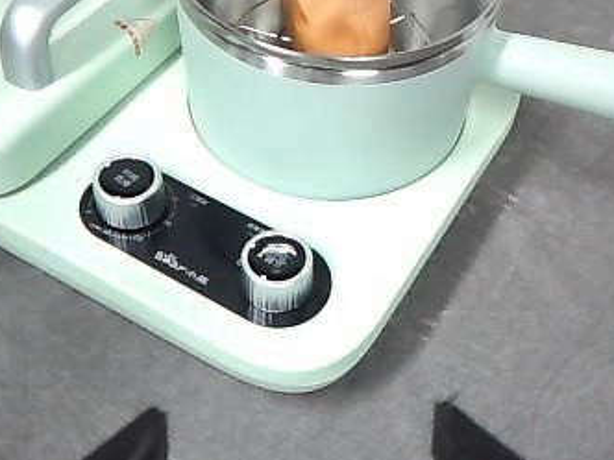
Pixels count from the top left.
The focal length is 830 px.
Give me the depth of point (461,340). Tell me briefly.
It's about 43.7 cm away.
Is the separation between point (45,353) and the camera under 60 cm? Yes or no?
Yes.
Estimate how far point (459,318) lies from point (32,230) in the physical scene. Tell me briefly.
Estimated: 22.3 cm.
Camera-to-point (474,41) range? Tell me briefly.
37.4 cm from the camera.
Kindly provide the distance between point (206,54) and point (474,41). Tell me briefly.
Somewhere around 12.2 cm.
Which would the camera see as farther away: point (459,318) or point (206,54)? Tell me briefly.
Point (459,318) is further away.
